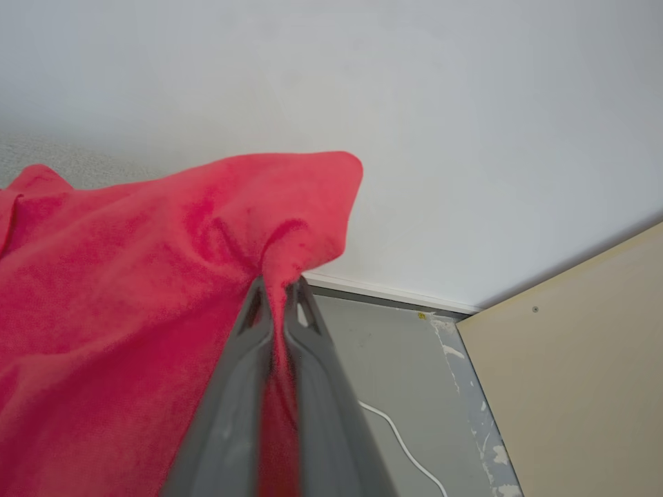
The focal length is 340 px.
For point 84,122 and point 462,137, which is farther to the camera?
point 462,137

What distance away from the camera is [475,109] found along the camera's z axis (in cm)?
43.6

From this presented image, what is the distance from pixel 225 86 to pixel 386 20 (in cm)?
16.3

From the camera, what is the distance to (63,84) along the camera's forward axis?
0.288 meters

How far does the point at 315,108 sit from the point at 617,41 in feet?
1.102

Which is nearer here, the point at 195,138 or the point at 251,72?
the point at 251,72

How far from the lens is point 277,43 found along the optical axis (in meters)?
0.316

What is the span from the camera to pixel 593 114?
0.477m

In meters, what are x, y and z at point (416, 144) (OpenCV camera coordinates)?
(0.105, -0.131, 0.453)

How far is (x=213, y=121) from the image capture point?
13.64 inches

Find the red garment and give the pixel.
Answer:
(77, 304)

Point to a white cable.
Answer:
(408, 454)

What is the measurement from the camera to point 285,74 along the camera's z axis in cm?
34.5

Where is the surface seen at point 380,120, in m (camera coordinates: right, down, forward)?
(0.055, -0.149, 0.415)

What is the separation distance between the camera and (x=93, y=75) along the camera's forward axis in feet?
0.950

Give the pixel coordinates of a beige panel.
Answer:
(615,359)

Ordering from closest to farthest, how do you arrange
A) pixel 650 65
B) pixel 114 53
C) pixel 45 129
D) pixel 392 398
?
pixel 114 53 < pixel 45 129 < pixel 650 65 < pixel 392 398

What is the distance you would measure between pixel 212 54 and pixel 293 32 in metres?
0.076

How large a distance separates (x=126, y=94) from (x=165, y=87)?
0.124ft

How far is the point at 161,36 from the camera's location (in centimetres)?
28.3
